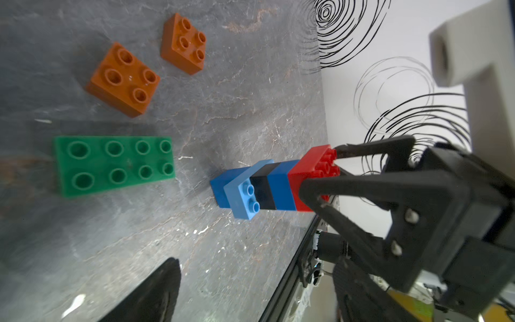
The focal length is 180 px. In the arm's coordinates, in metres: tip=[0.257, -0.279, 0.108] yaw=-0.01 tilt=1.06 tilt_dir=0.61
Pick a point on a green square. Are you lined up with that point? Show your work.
Green square: at (100, 163)
Where the gripper would land, going straight down: (158, 231)
Error right in the picture ≈ -0.046 m
Error up in the picture ≈ 0.051 m
Picture right, in the arm's axes = (cos(yaw), sin(yaw)) = (cos(-0.01), sin(-0.01)) = (1.000, -0.010)
Picture up, in the arm's axes = (-sin(yaw), cos(yaw)) = (0.010, 1.000)
Move = error right × picture right + error up × picture up = -0.046 × (1.000, -0.010) + 0.051 × (0.010, 1.000) = (-0.045, 0.051) m
Target = tip + move = (0.257, -0.279) + (-0.045, 0.051) = (0.212, -0.228) m
Length of the move = √((-0.045)² + 0.051²) = 0.068 m
Lined up (within 0.02 m)? 0.068 ≥ 0.02, so no
